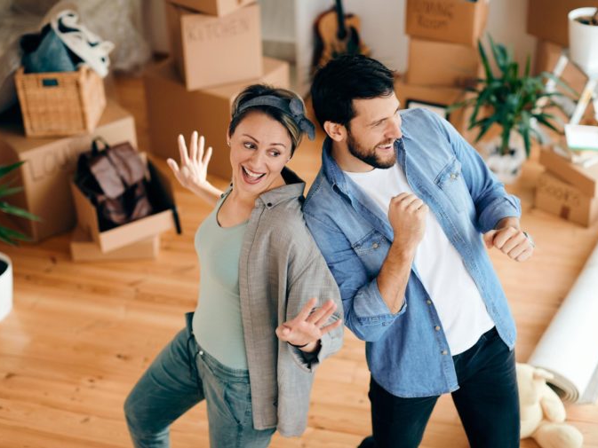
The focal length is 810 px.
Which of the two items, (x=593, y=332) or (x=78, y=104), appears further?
(x=78, y=104)

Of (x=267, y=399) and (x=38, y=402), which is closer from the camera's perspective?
(x=267, y=399)

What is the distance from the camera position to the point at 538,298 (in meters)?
3.23

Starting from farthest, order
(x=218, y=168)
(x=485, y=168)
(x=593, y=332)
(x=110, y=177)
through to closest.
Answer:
(x=218, y=168)
(x=110, y=177)
(x=593, y=332)
(x=485, y=168)

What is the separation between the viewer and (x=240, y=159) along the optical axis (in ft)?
5.63

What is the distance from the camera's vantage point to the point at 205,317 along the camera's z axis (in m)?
1.86

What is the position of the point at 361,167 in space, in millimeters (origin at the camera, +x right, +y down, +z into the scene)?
(135, -124, 1761)

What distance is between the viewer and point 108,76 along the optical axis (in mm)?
4788

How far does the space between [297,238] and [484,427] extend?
2.42 ft

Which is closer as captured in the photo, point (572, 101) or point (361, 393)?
point (361, 393)

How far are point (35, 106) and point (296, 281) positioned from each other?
2.25 metres

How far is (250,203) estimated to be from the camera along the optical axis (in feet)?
5.78

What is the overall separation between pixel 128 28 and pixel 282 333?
148 inches

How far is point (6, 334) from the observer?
3.16 metres

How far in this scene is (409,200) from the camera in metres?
1.62

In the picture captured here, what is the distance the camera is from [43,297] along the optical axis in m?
3.36

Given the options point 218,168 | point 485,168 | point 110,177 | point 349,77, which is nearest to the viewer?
point 349,77

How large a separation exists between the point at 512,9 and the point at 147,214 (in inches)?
93.4

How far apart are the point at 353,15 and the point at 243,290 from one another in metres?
3.38

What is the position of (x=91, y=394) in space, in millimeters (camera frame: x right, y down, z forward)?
(-730, 599, 2852)

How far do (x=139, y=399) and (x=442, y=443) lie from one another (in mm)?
1078

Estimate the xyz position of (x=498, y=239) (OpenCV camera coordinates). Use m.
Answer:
(0.44, 0.03, 1.77)

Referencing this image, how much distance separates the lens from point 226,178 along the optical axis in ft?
13.5
